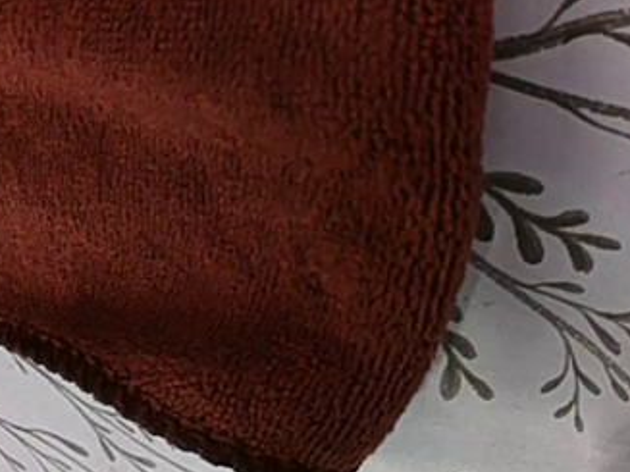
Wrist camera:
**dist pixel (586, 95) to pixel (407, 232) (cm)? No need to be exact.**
Around 3 centimetres

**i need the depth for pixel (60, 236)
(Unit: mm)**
Around 101 millimetres

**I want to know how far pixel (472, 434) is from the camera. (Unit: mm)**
Around 100 millimetres

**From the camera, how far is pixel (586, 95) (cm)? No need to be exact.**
Around 8 centimetres

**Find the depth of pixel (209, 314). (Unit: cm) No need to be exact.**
Around 9 centimetres

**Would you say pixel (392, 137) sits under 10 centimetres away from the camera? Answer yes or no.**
Yes

